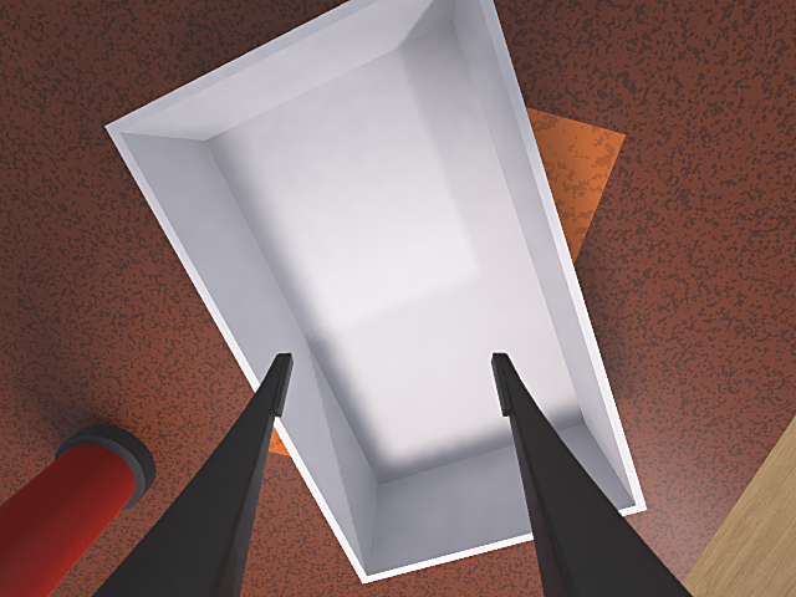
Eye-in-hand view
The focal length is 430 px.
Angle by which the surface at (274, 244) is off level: 0°
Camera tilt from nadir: 18°
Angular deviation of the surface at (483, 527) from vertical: 0°
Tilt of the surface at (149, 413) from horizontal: 0°
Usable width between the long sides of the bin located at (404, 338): 19.9 cm
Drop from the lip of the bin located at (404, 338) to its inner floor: 9.6 cm
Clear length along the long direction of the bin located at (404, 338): 33.7 cm
